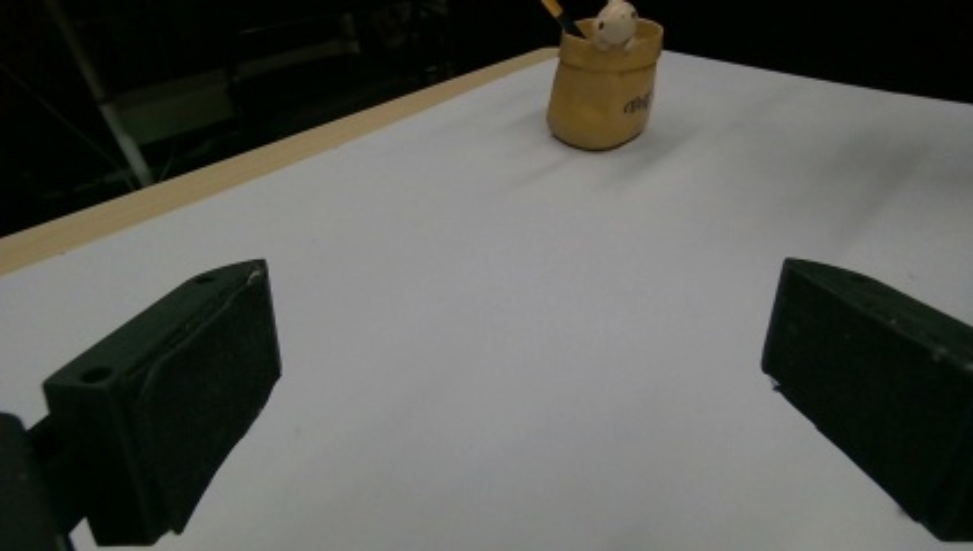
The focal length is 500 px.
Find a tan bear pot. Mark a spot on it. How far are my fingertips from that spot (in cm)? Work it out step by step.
Where the fingertips would meet: at (530, 284), depth ≈ 11.2 cm
Tan bear pot: at (602, 88), depth ≈ 35.3 cm
Ahead = object depth - fingertip depth = 35.3 - 11.2 = 24.1 cm
Right of the fingertips ≈ 7.2 cm
Down from the fingertips ≈ -13.5 cm
Straight-line distance = √(ahead² + right² + down²) = √(24.1² + 7.2² + (-13.5)²) = 28.5 cm
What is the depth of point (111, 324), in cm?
25.7
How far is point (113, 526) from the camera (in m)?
0.062
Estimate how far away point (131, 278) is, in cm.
28.7
